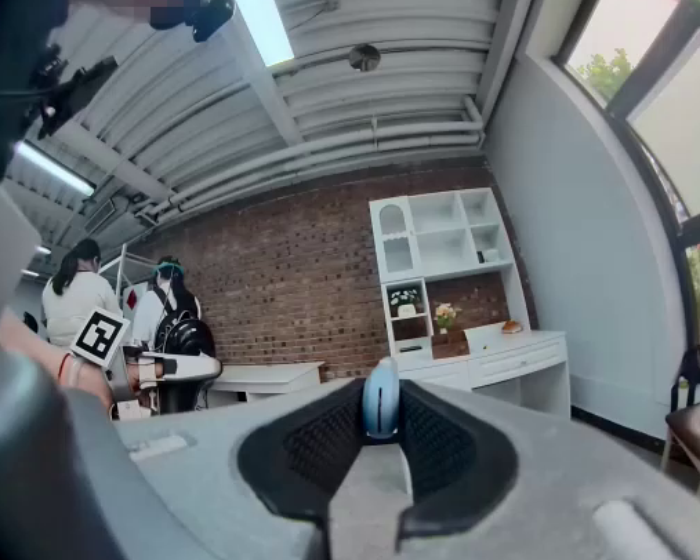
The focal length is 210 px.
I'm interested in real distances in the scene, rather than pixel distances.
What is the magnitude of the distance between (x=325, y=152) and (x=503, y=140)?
1.711m

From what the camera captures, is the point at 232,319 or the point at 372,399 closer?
the point at 372,399

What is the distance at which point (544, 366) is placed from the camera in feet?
2.524

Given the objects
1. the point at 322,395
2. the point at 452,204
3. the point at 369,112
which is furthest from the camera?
the point at 369,112

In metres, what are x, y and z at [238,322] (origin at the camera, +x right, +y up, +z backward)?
(-1.109, -0.412, -1.967)

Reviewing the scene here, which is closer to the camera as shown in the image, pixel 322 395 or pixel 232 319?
pixel 322 395

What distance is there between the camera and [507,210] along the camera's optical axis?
5.322 feet

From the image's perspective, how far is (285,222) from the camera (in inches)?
81.71

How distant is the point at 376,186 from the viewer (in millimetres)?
1947

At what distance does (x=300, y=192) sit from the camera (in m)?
2.124

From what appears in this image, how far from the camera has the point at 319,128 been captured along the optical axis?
188.4cm

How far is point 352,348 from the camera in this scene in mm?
1691

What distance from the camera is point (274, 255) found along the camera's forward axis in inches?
79.50

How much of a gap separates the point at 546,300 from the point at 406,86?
7.381ft

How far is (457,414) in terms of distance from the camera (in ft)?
0.207

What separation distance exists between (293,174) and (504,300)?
2.340 meters

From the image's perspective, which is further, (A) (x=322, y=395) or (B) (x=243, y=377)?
(B) (x=243, y=377)

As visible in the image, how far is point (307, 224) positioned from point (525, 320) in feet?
6.743

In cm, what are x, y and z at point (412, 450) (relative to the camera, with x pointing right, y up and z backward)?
(2.8, -8.5, -8.3)

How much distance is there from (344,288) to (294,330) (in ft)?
1.890

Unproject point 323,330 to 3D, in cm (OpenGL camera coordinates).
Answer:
(-22.9, -43.1, -177.1)

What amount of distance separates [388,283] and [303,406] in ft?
4.469

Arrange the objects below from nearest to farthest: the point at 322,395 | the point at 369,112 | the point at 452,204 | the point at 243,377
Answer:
the point at 322,395 → the point at 243,377 → the point at 452,204 → the point at 369,112
